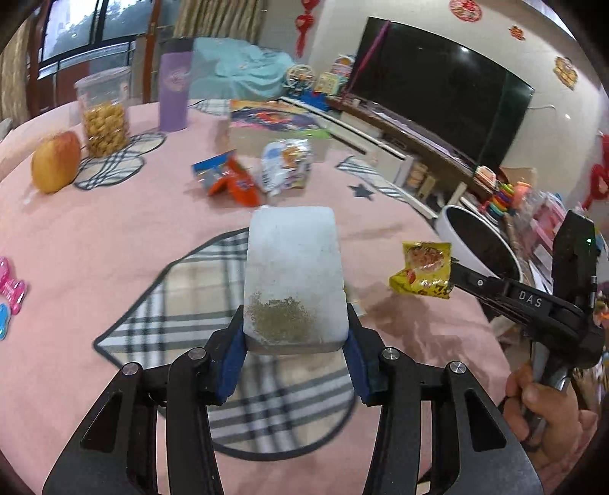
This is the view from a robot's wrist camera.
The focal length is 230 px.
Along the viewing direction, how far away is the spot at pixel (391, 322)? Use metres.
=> About 0.191 metres.
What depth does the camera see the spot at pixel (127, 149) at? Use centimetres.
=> 29.6 centimetres.
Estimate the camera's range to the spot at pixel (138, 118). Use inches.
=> It's 15.8 inches away.
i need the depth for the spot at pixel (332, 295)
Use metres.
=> It's 0.104 metres away.
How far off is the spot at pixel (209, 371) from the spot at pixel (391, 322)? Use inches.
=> That's roughly 6.7 inches.
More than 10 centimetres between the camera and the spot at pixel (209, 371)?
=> No
